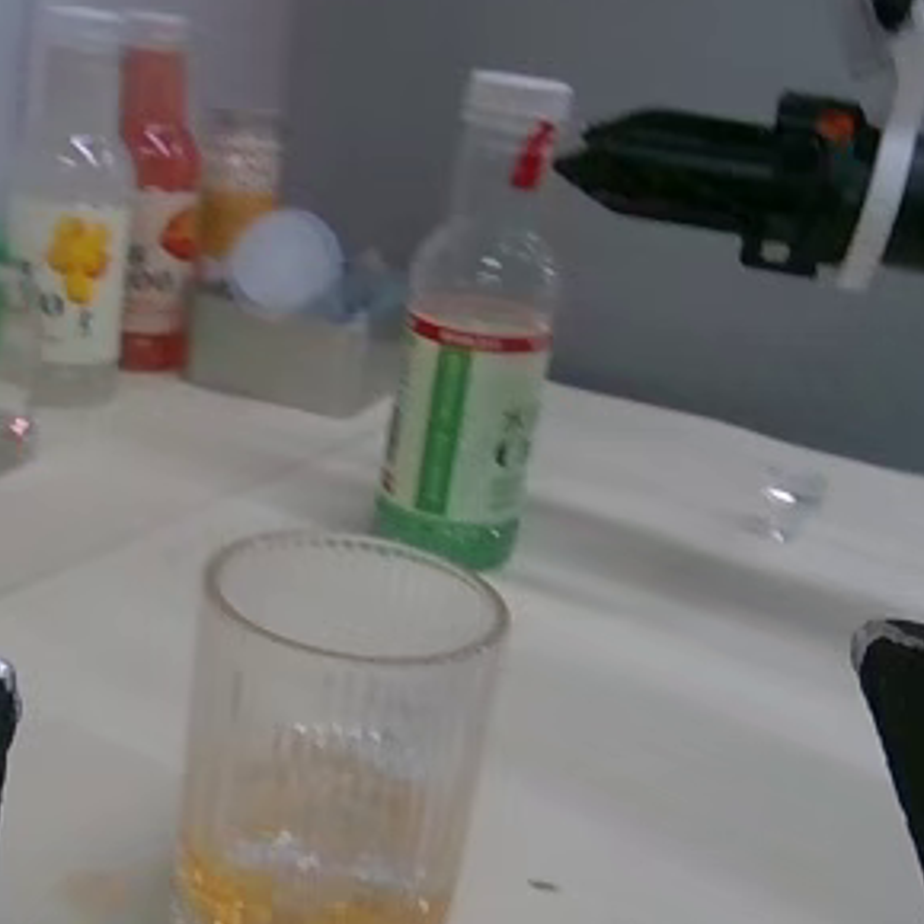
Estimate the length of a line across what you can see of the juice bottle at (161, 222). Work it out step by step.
True span ≈ 19.4 cm
Edge pixels: (161, 14), (161, 369)
Span in the image = 369 - 14 = 355 px
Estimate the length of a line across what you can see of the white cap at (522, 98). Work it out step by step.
True span ≈ 3.9 cm
Edge pixels: (468, 93), (570, 103)
Span in the image = sqrt((570 - 468)^2 + (103 - 93)^2) = 102 px
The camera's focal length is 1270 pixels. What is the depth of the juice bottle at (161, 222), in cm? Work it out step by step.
Depth = focal length * true span / span in the image = 1270 * 19.4 / 355 = 69.4 cm
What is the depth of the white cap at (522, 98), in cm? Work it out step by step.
Depth = focal length * true span / span in the image = 1270 * 3.9 / 102 = 48.6 cm
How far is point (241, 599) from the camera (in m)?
0.295
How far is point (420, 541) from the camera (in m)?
0.524
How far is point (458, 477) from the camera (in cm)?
51.1
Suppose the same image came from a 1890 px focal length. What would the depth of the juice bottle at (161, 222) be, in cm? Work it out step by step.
Depth = focal length * true span / span in the image = 1890 * 19.4 / 355 = 103.3 cm
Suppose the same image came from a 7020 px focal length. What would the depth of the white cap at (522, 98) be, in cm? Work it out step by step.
Depth = focal length * true span / span in the image = 7020 * 3.9 / 102 = 268.4 cm
